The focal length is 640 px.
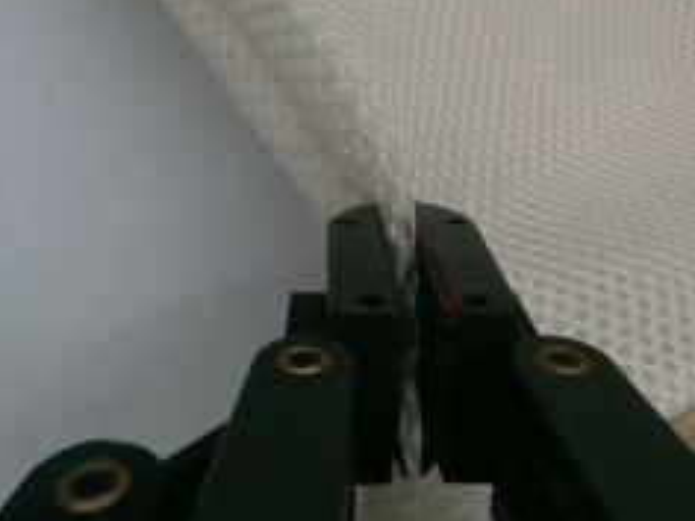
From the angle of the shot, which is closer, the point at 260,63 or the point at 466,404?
the point at 466,404

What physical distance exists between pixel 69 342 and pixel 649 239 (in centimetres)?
14.5

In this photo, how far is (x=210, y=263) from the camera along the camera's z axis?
0.507ft

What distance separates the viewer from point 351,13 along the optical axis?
17.9 centimetres

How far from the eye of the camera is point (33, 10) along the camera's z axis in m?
0.18

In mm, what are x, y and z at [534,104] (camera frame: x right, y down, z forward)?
(54, -45, 182)

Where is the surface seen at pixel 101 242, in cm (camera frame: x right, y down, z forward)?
(-6.0, -0.4, 15.4)

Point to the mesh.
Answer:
(596, 92)

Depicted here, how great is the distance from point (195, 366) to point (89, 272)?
0.04m

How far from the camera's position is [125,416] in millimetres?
136

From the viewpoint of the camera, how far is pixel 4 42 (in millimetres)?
177

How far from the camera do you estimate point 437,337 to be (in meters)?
0.09

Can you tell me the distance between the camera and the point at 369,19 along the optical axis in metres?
0.18

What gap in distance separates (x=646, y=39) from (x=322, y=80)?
0.13 meters

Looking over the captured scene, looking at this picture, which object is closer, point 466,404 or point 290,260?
point 466,404

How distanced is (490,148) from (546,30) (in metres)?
0.05

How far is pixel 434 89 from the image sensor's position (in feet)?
0.58
